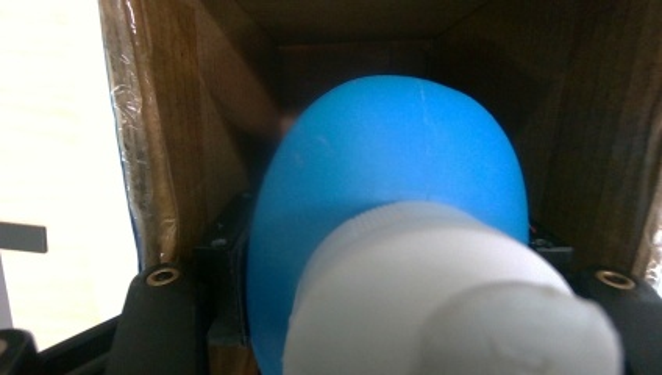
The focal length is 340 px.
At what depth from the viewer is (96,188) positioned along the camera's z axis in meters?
0.24

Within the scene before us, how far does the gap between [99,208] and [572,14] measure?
0.947 feet

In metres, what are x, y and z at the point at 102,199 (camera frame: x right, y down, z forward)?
(-0.167, 0.008, 0.245)

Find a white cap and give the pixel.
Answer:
[437,297]

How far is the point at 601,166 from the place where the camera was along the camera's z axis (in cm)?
7.6

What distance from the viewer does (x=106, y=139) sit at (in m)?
0.23

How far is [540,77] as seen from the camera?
0.319ft

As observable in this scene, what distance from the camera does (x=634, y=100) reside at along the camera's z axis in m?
0.07

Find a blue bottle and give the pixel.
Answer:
(391, 157)

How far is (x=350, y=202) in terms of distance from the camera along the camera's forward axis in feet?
0.23

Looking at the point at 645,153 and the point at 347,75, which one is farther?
the point at 347,75

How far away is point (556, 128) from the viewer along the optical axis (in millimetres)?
90

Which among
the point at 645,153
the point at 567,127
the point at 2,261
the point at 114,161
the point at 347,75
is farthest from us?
the point at 2,261

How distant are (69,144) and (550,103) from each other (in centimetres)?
29.0

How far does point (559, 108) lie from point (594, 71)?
0.01 meters

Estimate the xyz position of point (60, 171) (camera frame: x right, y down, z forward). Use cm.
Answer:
(-19.8, -1.2, 24.6)

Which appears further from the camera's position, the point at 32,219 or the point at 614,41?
the point at 32,219

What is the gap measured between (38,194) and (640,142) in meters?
0.34

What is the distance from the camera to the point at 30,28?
22.6cm
